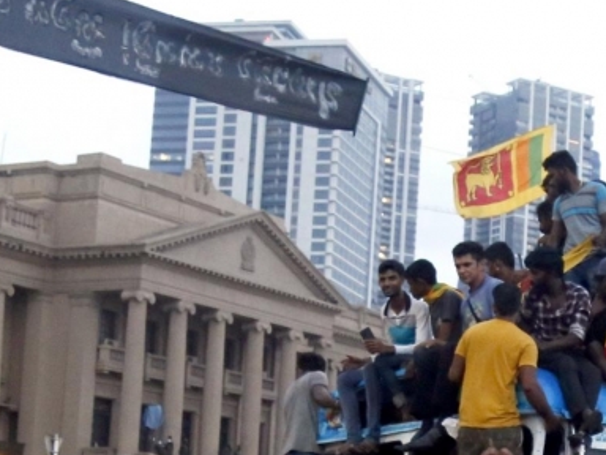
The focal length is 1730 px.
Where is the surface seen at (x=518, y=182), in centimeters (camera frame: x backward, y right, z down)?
(-1493, 184, -39)

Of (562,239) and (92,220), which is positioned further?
(92,220)

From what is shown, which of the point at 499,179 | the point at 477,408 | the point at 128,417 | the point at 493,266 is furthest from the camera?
the point at 128,417

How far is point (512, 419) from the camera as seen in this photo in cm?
898

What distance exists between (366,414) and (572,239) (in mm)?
2113

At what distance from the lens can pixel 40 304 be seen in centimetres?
7219

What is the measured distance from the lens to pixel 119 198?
7336 centimetres

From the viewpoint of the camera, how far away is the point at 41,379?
7138cm

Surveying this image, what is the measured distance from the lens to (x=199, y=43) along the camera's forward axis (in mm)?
11880

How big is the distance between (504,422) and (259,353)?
71247mm

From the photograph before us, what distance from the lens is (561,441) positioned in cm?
904

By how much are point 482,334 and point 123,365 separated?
2502 inches

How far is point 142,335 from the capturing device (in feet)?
234

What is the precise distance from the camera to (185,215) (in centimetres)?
7742

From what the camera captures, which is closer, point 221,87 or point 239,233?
point 221,87

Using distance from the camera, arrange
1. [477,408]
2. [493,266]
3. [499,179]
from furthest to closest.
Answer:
[499,179] > [493,266] > [477,408]

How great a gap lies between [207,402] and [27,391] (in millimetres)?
8585

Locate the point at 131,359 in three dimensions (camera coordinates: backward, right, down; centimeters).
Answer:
(-7114, -704, 542)

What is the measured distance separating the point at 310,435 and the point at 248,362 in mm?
69059

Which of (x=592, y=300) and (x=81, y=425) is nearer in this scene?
(x=592, y=300)

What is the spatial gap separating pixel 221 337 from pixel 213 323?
76 cm

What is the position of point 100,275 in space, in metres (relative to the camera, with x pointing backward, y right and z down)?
(-71.83, -8.43, 2.00)

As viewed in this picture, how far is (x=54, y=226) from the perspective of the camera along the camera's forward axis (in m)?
72.8
